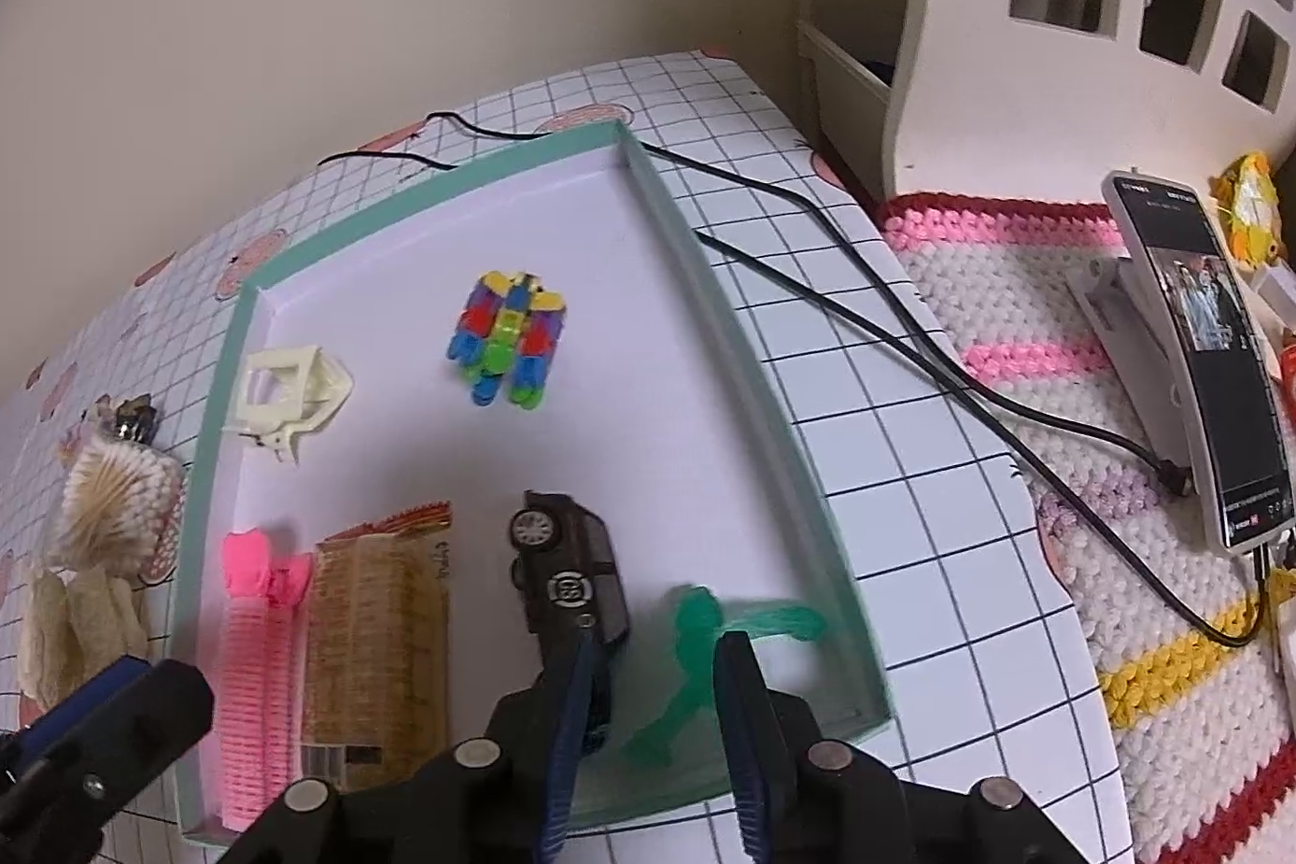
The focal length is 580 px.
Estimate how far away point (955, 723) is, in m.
0.140
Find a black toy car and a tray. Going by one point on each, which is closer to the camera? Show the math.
Black toy car: pixel (566, 576), depth ≈ 14.5 cm
Tray: pixel (659, 424), depth ≈ 19.6 cm
Depths: 14.5 < 19.6
Closer: black toy car
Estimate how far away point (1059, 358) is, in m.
0.198
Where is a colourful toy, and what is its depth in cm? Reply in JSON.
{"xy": [508, 327], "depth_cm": 18.3}
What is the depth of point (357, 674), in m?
0.144
